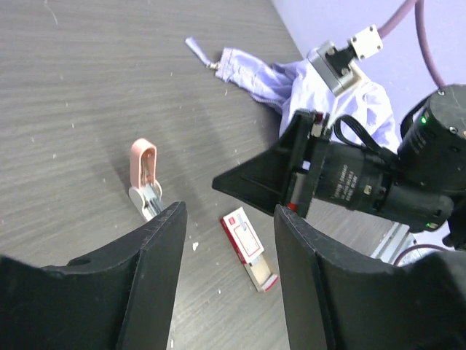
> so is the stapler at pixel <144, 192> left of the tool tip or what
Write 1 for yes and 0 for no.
1
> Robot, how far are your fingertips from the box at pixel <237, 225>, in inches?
About 9.6 inches straight-line.
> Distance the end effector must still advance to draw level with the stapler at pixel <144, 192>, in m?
Still 0.104 meters.
